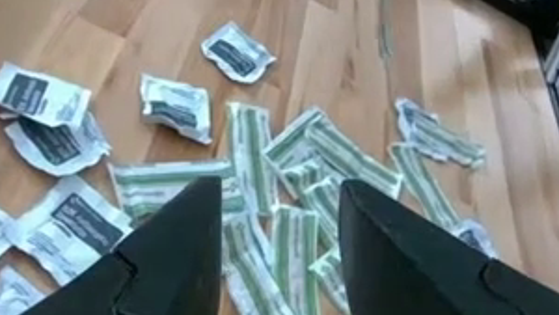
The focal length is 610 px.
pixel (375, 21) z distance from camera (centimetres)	61.3
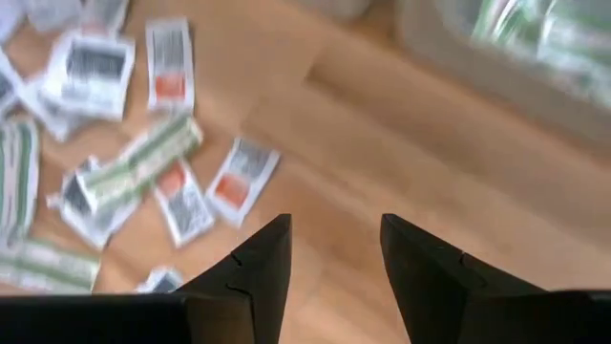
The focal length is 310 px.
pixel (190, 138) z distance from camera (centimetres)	20.6
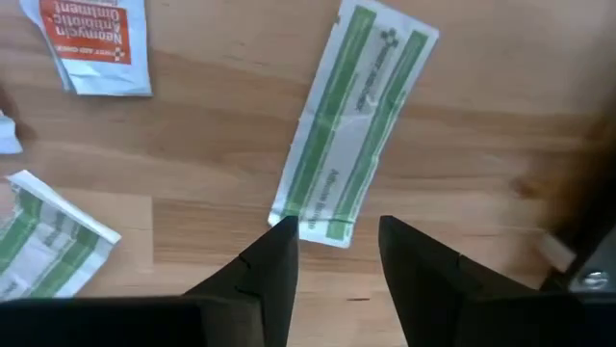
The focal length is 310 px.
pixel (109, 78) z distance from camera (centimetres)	9.4
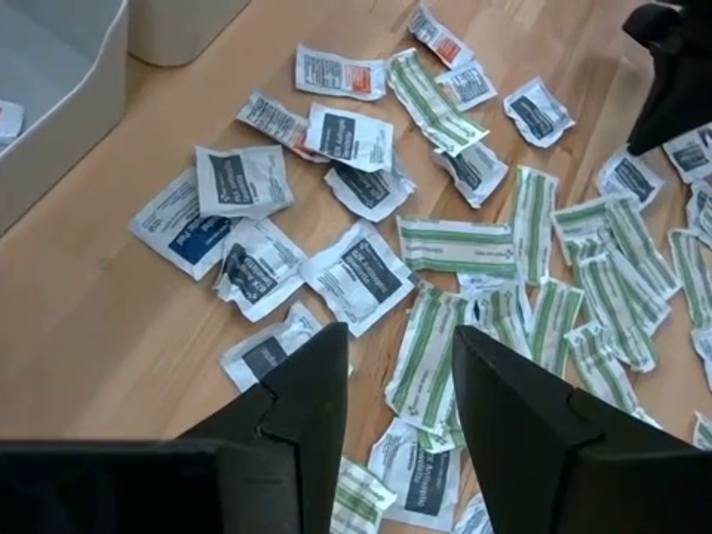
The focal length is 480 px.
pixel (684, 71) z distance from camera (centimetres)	34.1
